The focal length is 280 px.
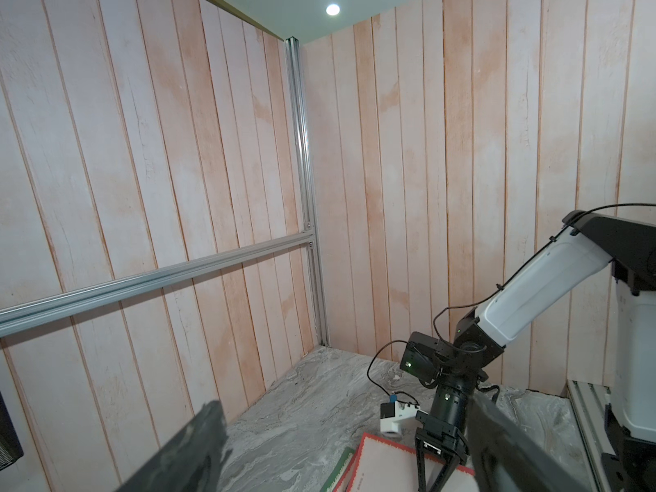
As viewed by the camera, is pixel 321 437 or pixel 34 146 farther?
pixel 321 437

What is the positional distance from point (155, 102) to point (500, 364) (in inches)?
38.71

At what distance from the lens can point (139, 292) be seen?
0.53 m

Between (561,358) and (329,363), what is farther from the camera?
(329,363)

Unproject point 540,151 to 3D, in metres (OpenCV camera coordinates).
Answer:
(0.478, -0.198, 0.590)

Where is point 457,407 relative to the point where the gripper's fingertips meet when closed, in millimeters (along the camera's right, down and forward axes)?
(196, 184, 316)

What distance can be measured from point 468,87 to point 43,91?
800mm

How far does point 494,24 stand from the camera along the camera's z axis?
1.967 feet

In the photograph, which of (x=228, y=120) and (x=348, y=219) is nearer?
(x=228, y=120)

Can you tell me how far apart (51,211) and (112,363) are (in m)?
0.25

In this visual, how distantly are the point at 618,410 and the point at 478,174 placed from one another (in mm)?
492

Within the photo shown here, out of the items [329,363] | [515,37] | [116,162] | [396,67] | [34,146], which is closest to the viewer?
[34,146]

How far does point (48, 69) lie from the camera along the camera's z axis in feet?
1.49

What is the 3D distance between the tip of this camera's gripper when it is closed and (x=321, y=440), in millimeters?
589

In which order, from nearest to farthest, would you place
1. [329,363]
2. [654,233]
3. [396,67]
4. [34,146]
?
1. [654,233]
2. [34,146]
3. [396,67]
4. [329,363]

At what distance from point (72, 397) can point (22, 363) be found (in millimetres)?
85

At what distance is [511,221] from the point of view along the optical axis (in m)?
0.64

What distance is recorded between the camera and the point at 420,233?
2.498ft

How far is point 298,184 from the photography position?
0.91m

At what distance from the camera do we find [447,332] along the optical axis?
2.504 ft

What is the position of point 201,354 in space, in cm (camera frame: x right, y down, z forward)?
(-28.0, 22.9, 63.4)

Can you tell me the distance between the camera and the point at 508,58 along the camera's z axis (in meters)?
0.59

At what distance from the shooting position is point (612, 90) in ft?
1.67

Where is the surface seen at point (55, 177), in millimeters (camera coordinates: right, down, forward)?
(-417, -99, 457)

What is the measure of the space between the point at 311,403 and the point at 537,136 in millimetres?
795

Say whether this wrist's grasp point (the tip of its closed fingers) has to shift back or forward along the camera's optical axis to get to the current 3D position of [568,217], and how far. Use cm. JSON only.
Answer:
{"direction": "forward", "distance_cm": 28.1}

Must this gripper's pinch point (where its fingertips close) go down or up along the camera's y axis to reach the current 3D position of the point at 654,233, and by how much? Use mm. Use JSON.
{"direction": "up", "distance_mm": 65}
